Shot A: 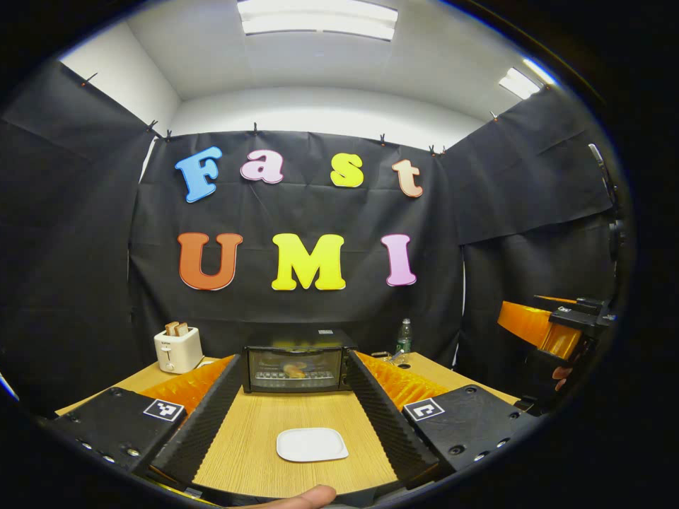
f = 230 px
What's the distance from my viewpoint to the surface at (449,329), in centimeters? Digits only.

104.4

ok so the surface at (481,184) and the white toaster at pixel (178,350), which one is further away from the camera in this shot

surface at (481,184)

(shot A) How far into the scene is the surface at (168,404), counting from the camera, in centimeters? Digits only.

5.1

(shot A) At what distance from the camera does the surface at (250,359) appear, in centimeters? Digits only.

49.8

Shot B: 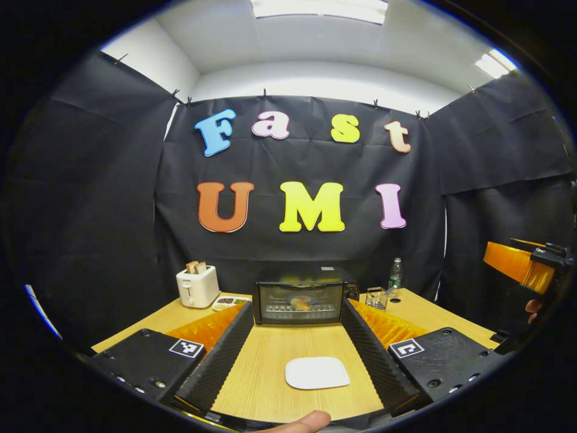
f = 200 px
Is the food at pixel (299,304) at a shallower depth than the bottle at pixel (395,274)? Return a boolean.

true

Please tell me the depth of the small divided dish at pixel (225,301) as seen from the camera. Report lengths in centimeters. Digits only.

66.8

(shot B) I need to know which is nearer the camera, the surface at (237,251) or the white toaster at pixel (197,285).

white toaster at pixel (197,285)

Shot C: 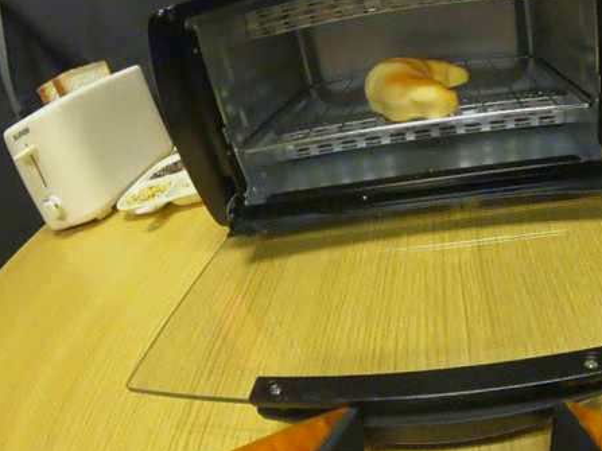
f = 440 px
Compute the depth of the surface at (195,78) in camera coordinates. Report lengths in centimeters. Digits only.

24.8

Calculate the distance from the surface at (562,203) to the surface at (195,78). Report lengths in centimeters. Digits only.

24.9

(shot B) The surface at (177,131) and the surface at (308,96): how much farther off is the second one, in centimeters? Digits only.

16.4

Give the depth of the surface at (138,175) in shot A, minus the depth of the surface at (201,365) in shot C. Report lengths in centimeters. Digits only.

47.2

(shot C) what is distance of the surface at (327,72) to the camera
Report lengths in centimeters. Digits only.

44.1

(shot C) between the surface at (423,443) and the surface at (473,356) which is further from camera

surface at (473,356)

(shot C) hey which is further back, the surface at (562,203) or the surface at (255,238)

surface at (255,238)

